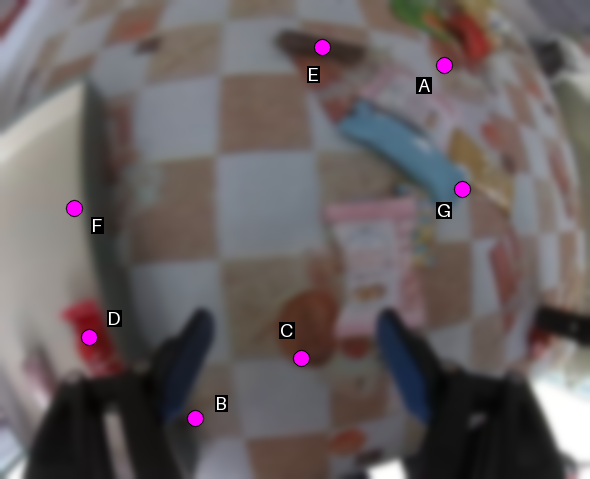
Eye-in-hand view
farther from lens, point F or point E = Point E
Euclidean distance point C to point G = 17.0 cm
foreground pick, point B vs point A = Point B
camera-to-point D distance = 11.8 cm
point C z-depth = 16.0 cm
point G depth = 16.7 cm
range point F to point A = 34.8 cm
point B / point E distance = 29.2 cm
